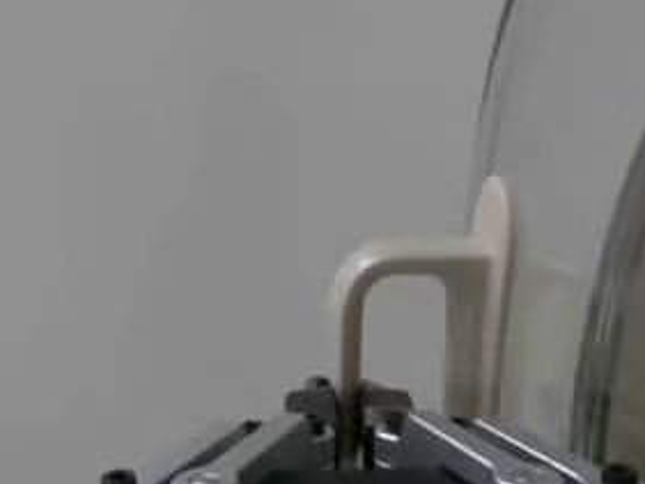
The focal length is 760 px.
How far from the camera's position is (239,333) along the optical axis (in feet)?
1.864

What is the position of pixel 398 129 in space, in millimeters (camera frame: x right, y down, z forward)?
(59, -89, 596)

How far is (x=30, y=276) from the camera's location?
56.4 cm

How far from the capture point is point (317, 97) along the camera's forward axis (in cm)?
59.9

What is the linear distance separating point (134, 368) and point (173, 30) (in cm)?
26.9

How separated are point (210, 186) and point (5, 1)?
233 mm

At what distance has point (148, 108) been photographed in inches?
23.26

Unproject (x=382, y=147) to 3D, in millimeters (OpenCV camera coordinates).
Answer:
(46, -74, 593)

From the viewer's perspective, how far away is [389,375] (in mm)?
571

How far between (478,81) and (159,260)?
289 mm

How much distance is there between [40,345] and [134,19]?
0.881 feet

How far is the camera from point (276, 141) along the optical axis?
0.591m

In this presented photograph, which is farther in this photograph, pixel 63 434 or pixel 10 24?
pixel 10 24

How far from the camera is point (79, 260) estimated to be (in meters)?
0.567

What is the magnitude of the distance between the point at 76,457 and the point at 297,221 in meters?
0.238

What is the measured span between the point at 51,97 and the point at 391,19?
11.05 inches

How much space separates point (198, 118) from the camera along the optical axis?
1.940 feet

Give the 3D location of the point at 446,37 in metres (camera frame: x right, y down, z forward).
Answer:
(0.100, -0.166, 0.611)

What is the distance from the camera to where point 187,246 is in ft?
1.884
